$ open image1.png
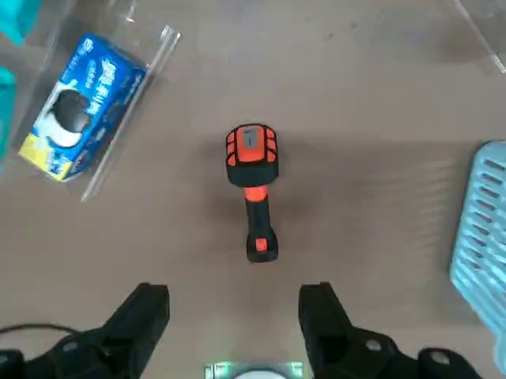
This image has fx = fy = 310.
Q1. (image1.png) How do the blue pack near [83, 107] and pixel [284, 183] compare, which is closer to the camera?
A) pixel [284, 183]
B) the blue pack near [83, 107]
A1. B

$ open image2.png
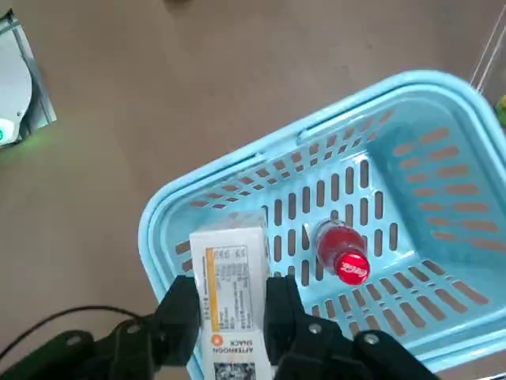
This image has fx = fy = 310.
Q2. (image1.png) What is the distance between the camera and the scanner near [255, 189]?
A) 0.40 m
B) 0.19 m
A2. A

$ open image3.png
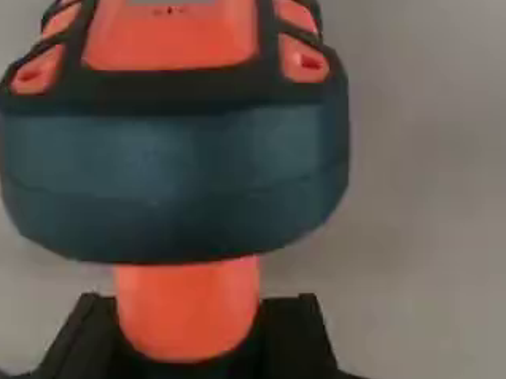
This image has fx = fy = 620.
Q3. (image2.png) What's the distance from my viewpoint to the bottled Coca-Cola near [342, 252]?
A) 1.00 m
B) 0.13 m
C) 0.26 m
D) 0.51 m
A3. C

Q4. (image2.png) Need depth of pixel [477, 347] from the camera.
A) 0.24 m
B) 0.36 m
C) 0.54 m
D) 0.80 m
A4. A

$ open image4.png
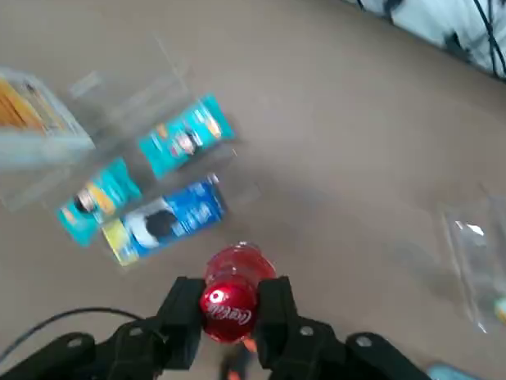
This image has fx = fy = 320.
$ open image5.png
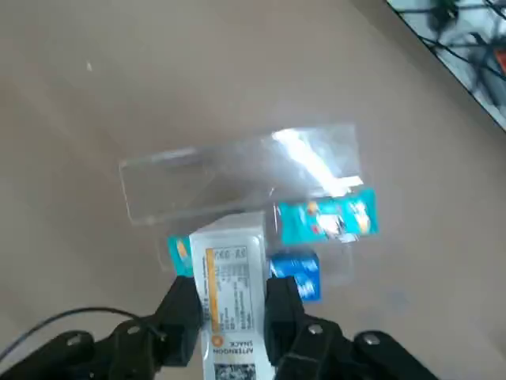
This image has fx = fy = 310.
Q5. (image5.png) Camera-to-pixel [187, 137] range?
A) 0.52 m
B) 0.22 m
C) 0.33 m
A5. A

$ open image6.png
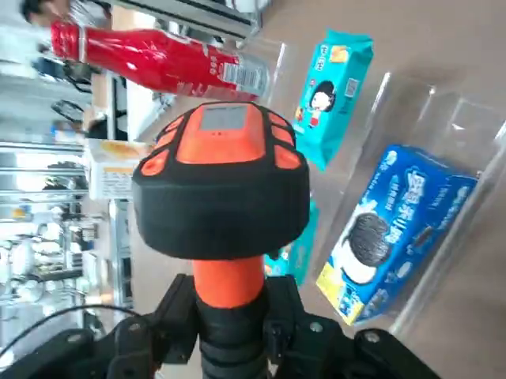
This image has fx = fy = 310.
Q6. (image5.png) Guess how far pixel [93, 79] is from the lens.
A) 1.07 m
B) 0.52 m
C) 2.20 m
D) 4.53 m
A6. B

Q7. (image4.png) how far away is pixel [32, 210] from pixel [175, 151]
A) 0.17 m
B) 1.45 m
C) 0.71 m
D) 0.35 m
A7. D

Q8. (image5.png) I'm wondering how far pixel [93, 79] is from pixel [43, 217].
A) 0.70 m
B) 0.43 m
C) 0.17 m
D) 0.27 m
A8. D

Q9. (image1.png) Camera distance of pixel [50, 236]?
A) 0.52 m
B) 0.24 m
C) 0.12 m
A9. A

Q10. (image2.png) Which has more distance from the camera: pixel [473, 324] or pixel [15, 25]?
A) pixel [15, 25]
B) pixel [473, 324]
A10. A

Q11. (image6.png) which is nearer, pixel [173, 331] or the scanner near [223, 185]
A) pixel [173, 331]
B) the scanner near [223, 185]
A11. B

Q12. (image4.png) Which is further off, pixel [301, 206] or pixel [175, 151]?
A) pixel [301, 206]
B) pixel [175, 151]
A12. A

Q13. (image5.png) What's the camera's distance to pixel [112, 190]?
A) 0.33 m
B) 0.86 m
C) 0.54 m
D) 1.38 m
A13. C

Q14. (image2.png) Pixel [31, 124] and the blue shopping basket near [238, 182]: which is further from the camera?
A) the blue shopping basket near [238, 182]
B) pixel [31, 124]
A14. B

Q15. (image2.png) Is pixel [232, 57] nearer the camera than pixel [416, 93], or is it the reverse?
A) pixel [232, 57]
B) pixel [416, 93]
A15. B

